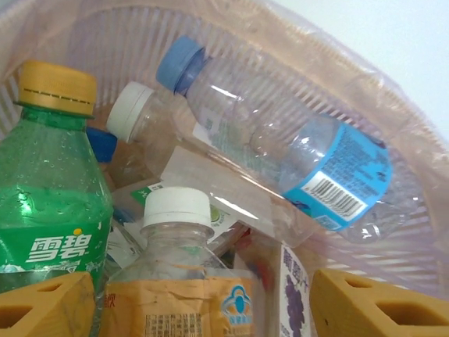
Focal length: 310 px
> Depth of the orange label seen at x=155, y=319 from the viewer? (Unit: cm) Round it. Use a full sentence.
The estimated depth of the orange label seen at x=155, y=319 from the camera is 10 cm.
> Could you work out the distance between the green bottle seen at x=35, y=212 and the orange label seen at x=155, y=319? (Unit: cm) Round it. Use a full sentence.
The 3D distance between the green bottle seen at x=35, y=212 and the orange label seen at x=155, y=319 comes to 6 cm.
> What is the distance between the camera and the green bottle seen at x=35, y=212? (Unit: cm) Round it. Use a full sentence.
From the viewpoint of this photo, the green bottle seen at x=35, y=212 is 12 cm away.
